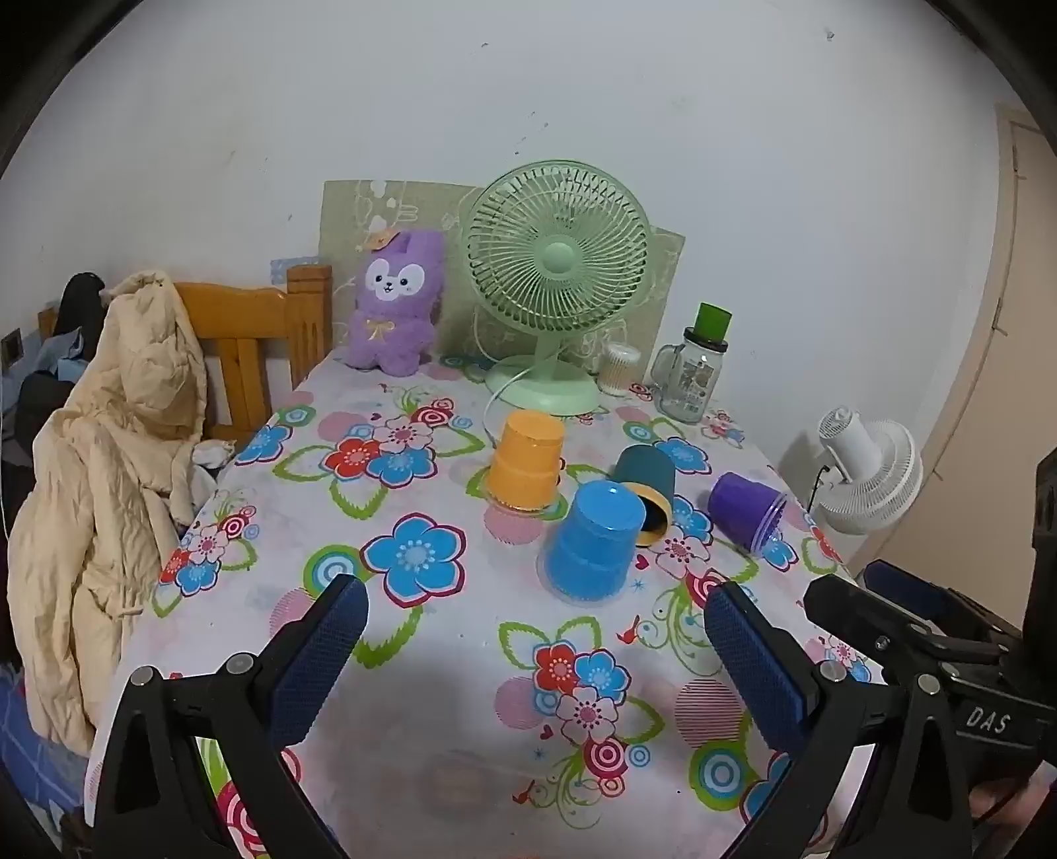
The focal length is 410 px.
Would light from a torch held at the purple cup @ x=746, y=508 have to travel left or right across the picture to reach the purple plush toy? Answer: left
From the viewpoint of someone facing the lens, which side is the purple plush toy on when compared to the purple cup @ x=746, y=508, left or right? Answer: right
Is a leftward sweep from the image centre the one that risks meeting the white fan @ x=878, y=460? Answer: no
If the gripper traveled in a straight line from the camera to each object, which trip would be longer, the orange cup @ x=526, y=463 or the white fan? Answer: the white fan
To make the centring error on the white fan worse, should the camera be rotated left or right? Answer: left
